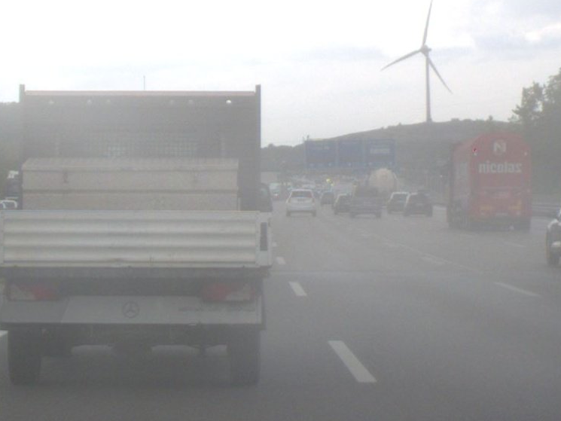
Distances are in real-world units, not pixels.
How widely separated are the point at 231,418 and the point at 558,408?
2392mm

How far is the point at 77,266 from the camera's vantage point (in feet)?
56.5

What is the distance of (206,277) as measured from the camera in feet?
56.5

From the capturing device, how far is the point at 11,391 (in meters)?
18.0

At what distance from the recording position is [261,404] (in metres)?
18.1

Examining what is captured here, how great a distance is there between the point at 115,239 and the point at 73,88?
2997mm

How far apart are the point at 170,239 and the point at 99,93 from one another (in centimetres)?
308

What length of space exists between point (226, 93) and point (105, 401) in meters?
3.40

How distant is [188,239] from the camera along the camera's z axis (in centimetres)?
1727

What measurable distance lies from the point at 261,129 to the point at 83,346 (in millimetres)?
2732

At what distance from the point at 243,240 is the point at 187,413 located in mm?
1322

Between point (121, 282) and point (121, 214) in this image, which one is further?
point (121, 214)

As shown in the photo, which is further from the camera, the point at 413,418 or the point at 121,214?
the point at 121,214

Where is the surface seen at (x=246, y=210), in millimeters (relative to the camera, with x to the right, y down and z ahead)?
(-254, -1, 19198)

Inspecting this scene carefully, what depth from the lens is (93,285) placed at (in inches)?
683

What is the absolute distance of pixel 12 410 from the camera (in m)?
17.5

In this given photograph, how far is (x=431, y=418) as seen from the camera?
17340mm

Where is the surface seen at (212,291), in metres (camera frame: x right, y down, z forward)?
(-0.46, 0.55, 17.66)

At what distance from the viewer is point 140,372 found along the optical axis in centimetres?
1855

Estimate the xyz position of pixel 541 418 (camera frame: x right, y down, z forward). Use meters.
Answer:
(1.75, 1.38, 17.29)
